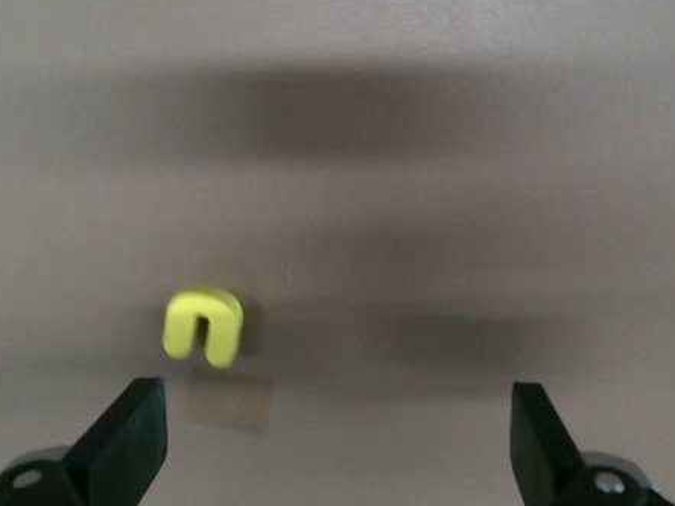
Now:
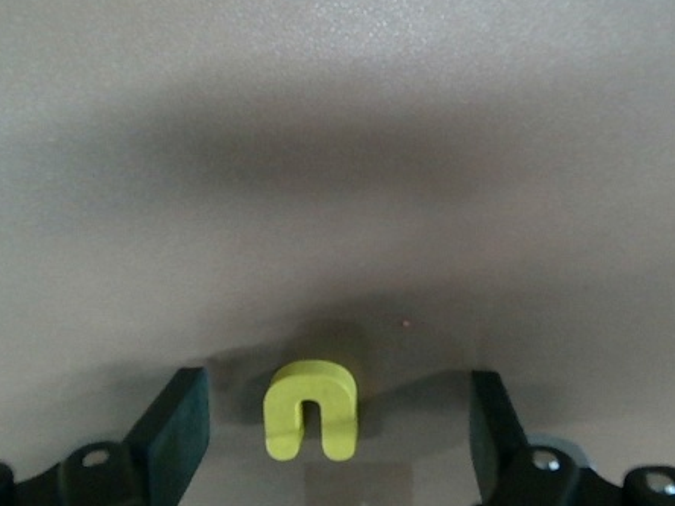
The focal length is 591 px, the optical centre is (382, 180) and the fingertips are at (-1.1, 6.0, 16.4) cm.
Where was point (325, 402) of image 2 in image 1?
[215, 321]
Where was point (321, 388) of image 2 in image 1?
[214, 310]
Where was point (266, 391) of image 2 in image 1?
[170, 302]
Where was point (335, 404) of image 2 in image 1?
[222, 324]
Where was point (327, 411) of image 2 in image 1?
[215, 328]
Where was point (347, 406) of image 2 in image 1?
[232, 327]
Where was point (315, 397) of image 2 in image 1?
[208, 316]
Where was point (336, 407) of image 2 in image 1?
[223, 327]
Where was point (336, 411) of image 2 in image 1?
[223, 329]
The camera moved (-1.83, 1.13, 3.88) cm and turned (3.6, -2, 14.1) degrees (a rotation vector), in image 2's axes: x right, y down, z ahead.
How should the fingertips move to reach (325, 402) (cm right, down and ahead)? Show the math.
Match in image 1: (215, 321)
Lens distortion: small
Without the rotation = (215, 321) rotated by (-3.6, 2, -14.1) degrees = (278, 394)
Shift in x = 278 - 325 = -47 px
Pixels from centre = 278 - 382 = -104 px
Depth = (focal length * move right - pixels from centre * move ahead) / shift = (591 * (-1.83) - (-104) * 3.88) / (-47) = (-1081.53 - (-403.52)) / (-47) = -678.01 / (-47) = 14.4 cm
Right of the camera = (x - centre x) * depth / focal length = (325 - 382) * 14.4 / 591 = -1.4 cm
Down from the camera = (y - centre y) * depth / focal length = (402 - 180) * 14.4 / 591 = 5.4 cm
From the fingertips = (right, down, depth) - fingertips = (-1.4, 5.4, 14.4) - (-1.1, 6.0, 16.4) = (-0.3, -0.6, -2.0) cm
Between the fingers? yes
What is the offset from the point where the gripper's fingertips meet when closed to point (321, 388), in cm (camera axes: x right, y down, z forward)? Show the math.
Match in image 1: (214, 310)
Lens distortion: small
Without the rotation = (214, 310) rotated by (-3.6, 2, -14.1) degrees = (275, 383)
Shift in x = 275 - 321 = -46 px
Pixels from centre = 275 - 382 = -107 px
Depth = (focal length * move right - pixels from centre * move ahead) / shift = (591 * (-1.83) - (-107) * 3.88) / (-46) = (-1081.53 - (-415.16)) / (-46) = -666.37 / (-46) = 14.5 cm
Right of the camera = (x - centre x) * depth / focal length = (321 - 382) * 14.5 / 591 = -1.5 cm
Down from the camera = (y - centre y) * depth / focal length = (388 - 180) * 14.5 / 591 = 5.1 cm
From the fingertips = (right, down, depth) - fingertips = (-1.5, 5.1, 14.5) - (-1.1, 6.0, 16.4) = (-0.4, -0.9, -1.9) cm
Between the fingers? maybe
